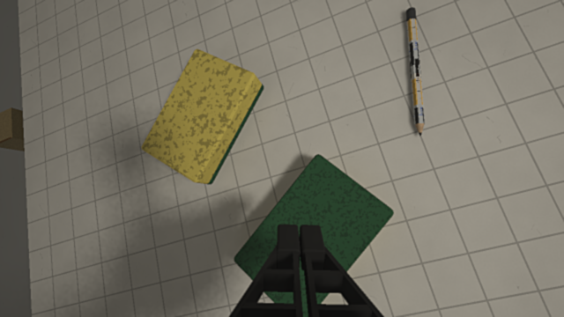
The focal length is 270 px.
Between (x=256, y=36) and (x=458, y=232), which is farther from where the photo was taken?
(x=256, y=36)

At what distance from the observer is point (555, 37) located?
19.6cm

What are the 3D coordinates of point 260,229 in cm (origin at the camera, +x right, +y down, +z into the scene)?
(-1.6, 5.3, 20.1)

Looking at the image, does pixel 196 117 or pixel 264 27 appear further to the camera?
pixel 264 27

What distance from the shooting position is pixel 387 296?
19.6cm

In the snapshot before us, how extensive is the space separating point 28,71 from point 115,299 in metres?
0.299

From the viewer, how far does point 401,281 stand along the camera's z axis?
0.195 metres

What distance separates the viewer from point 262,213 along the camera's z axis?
0.229 metres

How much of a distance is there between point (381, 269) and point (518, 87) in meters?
0.167

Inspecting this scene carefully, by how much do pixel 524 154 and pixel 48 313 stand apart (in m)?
0.439

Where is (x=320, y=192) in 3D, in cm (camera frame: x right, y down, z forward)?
(2.8, 2.5, 19.5)

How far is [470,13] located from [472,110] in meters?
0.080

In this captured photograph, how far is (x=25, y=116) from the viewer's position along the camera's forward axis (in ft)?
1.056

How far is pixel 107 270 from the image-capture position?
0.259m

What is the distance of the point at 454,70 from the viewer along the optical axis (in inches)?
8.24

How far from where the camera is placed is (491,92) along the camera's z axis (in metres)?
0.200

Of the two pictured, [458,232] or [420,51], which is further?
[420,51]
